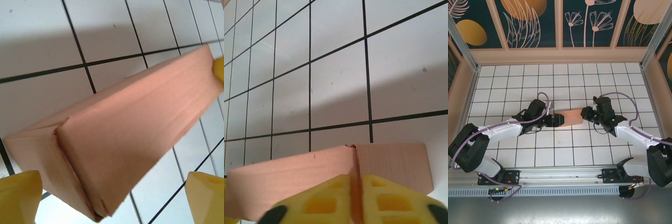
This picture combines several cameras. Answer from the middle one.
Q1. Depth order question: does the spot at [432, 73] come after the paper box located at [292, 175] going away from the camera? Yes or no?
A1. yes

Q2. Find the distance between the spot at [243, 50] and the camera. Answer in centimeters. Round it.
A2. 47

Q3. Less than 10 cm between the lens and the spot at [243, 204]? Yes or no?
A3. no

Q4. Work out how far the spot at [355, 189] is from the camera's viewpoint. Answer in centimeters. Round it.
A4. 9

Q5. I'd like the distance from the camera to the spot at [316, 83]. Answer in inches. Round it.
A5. 11

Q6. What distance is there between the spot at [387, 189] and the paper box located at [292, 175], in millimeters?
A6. 66

